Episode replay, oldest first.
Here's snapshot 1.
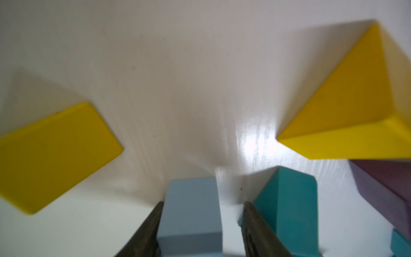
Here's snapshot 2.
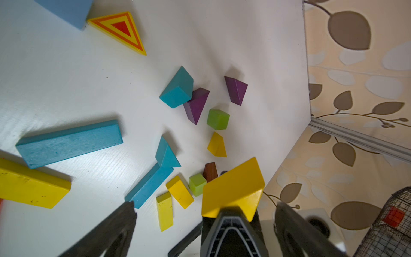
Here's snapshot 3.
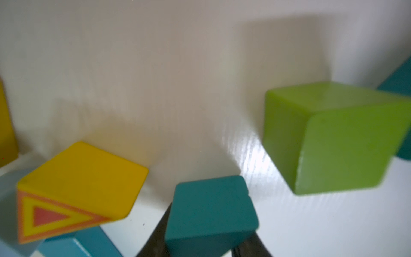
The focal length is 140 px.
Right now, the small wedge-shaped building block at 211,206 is 1 inch from the gripper tips.
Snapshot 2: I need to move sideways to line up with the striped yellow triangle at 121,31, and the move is 3 inches left.
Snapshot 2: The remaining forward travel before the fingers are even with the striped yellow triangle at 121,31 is 4 inches.
